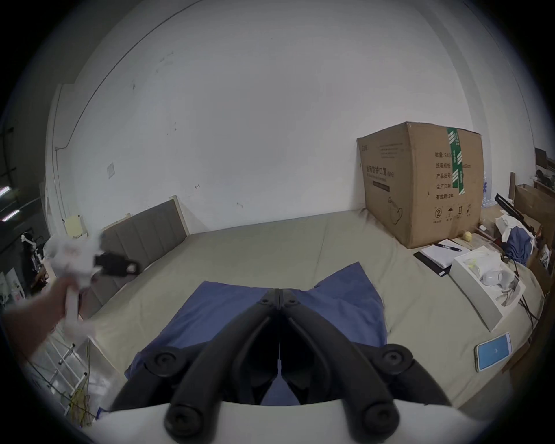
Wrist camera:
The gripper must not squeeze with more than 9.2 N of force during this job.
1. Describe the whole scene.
A dark gripper reaches over a blue cloth spread on a wide beige surface against a plain white wall. A large cardboard box with green tape stands on the right, near a white open box, a phone and some clutter. On the left, a blurry hand holds a white device with a dark tip, near a grey padded panel.
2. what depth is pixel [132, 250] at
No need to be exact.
Approximately 78 centimeters.
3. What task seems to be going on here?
The gripper seems to be handling or folding a piece of blue cloth laid on the flat surface.
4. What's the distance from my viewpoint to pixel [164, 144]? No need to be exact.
Depth: 113 centimeters.
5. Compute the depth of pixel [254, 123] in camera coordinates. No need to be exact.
100 centimeters from the camera.
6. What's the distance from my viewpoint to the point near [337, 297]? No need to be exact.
It's about 42 centimeters away.
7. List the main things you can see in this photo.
Cardboard box, blue cloth, bed-like surface, phone, white box, gripper
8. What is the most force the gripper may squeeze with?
The gripper may squeeze with at most 9.2 N of force.
